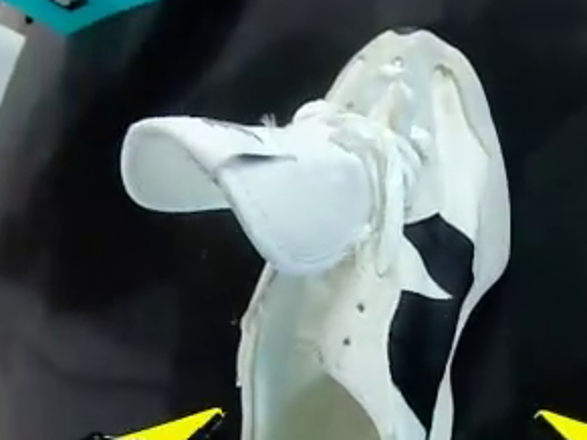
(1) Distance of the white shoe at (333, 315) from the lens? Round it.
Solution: ~15 centimetres
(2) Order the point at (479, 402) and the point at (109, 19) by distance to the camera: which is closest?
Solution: The point at (479, 402)
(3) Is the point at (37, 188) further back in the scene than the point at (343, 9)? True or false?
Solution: True
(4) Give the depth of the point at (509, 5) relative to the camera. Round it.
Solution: ~24 centimetres
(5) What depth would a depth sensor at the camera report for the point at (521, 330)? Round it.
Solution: ~20 centimetres
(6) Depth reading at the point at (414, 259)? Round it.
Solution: ~16 centimetres
